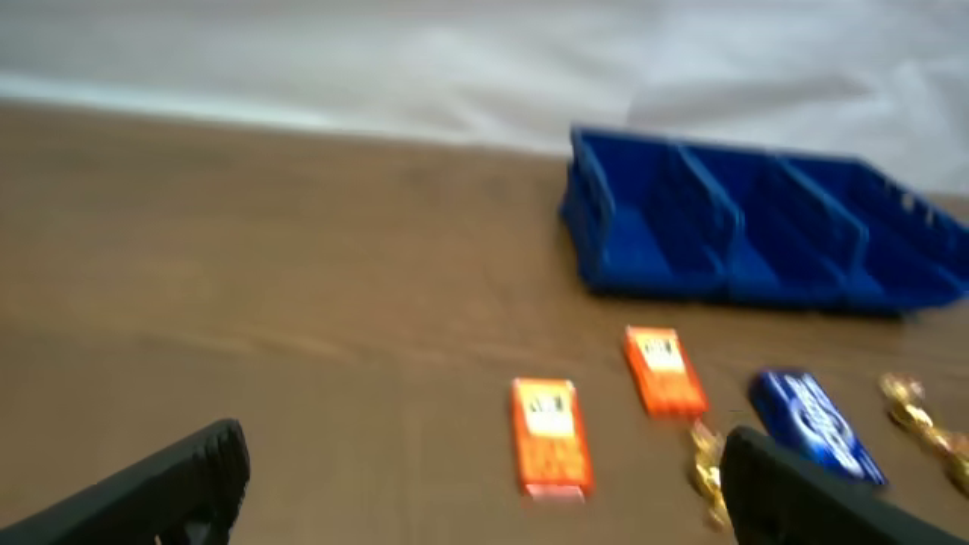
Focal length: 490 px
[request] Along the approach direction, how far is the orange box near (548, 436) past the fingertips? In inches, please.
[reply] 5.3 inches.
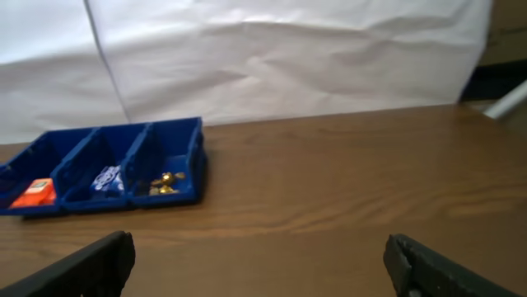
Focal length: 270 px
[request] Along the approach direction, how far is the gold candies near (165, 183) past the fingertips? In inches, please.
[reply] 11.8 inches.
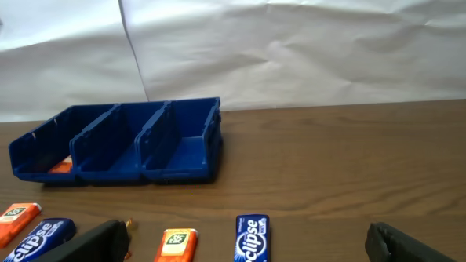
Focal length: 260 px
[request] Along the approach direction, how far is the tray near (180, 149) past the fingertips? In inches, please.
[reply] 13.4 inches.
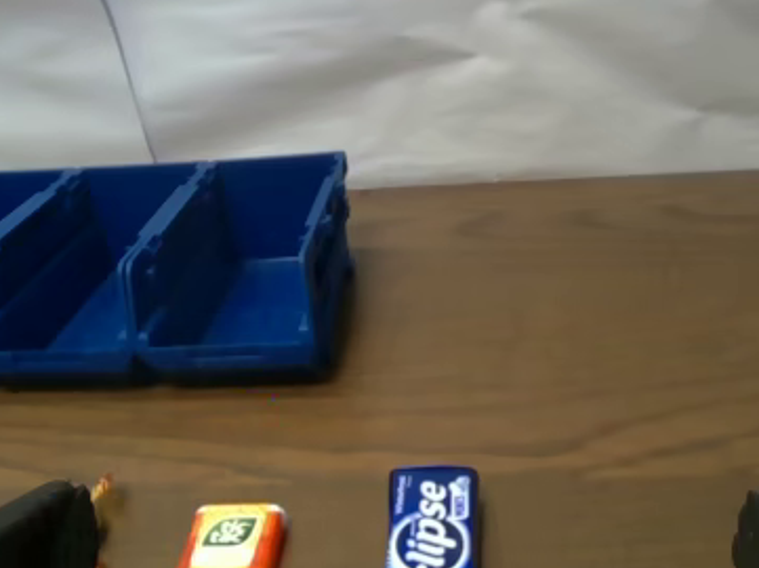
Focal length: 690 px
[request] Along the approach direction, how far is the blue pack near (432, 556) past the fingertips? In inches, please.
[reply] 4.0 inches.
